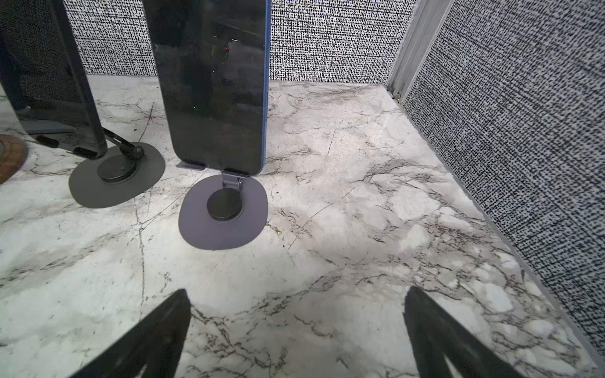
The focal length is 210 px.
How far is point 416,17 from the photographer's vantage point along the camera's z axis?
14.85 inches

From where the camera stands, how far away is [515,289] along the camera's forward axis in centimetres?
18.4

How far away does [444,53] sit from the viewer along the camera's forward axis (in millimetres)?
358

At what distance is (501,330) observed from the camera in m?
0.164

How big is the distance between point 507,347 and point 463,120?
28.8 centimetres

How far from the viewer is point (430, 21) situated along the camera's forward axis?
0.365 m

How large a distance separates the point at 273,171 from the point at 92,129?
0.155m

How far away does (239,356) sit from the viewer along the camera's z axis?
0.139 m

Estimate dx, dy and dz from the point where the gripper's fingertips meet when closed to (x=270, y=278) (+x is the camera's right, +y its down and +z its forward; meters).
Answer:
(-0.018, 0.024, 0.077)

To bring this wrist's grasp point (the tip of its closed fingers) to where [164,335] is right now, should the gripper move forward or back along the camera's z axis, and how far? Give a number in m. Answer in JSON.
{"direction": "back", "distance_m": 0.017}

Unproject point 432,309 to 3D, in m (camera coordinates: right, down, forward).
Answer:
(0.051, 0.044, 0.078)

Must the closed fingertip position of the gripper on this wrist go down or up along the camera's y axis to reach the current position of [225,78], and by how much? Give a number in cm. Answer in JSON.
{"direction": "up", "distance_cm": 10.8}

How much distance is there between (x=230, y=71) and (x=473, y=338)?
0.501ft

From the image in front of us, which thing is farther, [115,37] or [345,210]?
[115,37]

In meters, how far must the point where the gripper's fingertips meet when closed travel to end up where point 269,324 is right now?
0.075

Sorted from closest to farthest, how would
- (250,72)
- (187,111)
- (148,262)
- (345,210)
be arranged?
(250,72) < (187,111) < (148,262) < (345,210)

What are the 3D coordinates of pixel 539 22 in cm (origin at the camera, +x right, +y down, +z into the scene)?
(27.7, -16.7, 23.7)

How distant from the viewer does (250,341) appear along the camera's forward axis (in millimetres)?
144

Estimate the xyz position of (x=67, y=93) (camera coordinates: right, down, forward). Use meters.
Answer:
(-0.155, -0.056, 0.144)

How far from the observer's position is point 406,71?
1.398ft

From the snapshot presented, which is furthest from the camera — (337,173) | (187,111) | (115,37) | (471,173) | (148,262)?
(115,37)

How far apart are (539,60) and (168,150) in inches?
17.16

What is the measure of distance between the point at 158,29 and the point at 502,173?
393 millimetres

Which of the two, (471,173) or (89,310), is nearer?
(89,310)

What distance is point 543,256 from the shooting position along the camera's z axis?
0.241 meters

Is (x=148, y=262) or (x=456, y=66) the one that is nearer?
(x=148, y=262)

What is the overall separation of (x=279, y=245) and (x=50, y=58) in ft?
0.650
